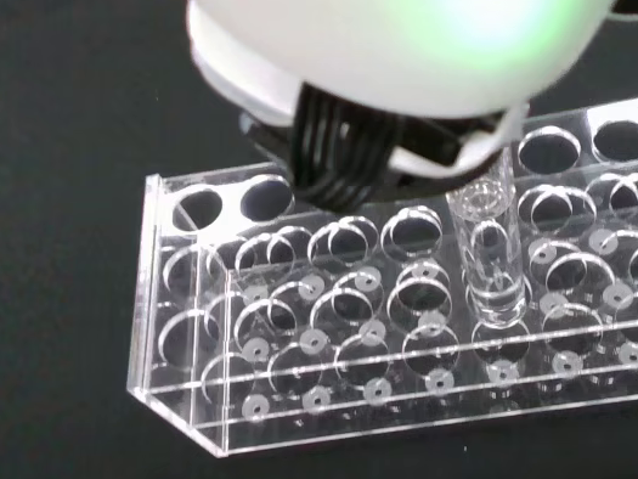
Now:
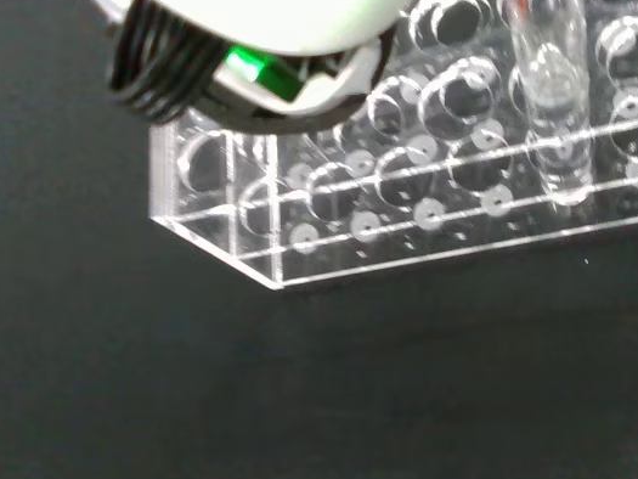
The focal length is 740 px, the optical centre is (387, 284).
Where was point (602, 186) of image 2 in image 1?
[534, 378]
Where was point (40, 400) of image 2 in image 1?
out of view
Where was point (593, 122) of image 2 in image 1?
[522, 317]
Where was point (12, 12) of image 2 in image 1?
out of view
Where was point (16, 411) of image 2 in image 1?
out of view
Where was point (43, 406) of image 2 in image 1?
out of view
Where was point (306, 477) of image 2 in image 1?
out of view
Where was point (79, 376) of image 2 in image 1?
out of view
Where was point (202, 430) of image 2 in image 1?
out of view
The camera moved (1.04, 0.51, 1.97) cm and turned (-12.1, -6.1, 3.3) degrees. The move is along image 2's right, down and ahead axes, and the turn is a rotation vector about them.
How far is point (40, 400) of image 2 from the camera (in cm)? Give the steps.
In image 1: out of view, so can't triangulate
Depth by eye ≈ 29.5 cm
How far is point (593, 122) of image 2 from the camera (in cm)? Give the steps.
In image 1: (522, 317)
Lens distortion: small
Corrected for the turn = (522, 317) rotated by (12.1, 6.1, -3.3) degrees = (605, 148)
Disparity in y = 148 - 122 = 26 px
Pixels from centre = 148 - 284 = -136 px
Depth = (focal length * move down - pixels from centre * move ahead) / disparity = (740 * 0.51 - (-136) * 1.97) / 26 = (377.4 - (-267.92)) / 26 = 645.32 / 26 = 24.8 cm
